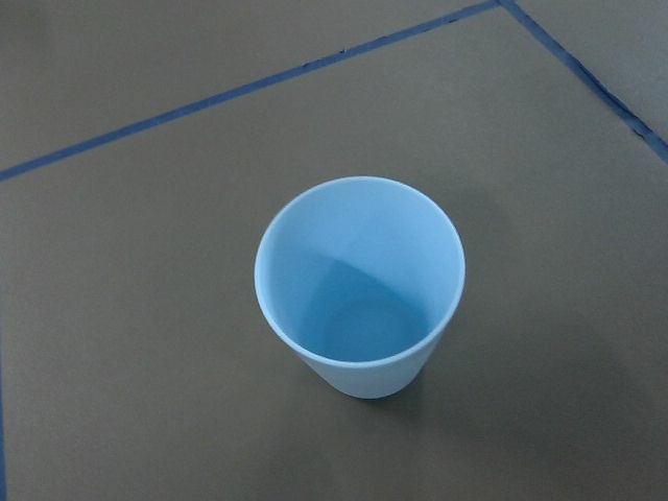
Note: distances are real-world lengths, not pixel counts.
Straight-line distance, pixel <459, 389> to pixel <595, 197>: 14.0 cm.
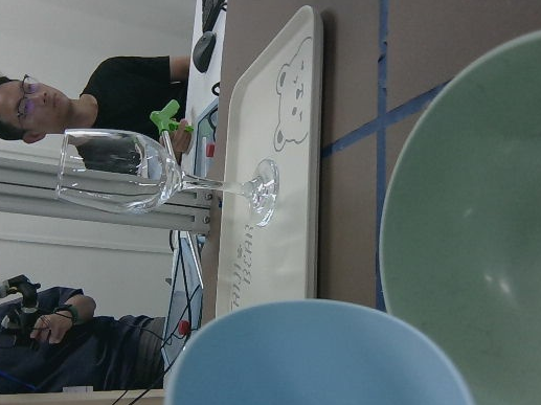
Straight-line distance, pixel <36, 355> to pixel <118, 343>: 23.7 cm.
